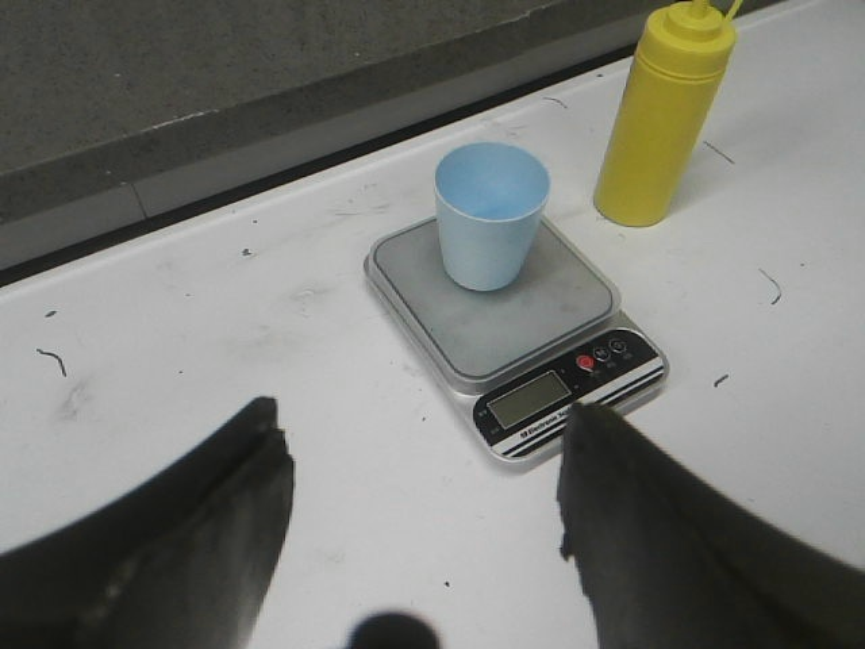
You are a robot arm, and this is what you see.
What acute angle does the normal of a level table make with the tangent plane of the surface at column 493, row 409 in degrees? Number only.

89

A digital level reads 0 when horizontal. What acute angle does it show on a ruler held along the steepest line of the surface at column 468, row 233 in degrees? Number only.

81

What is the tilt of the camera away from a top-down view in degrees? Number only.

37

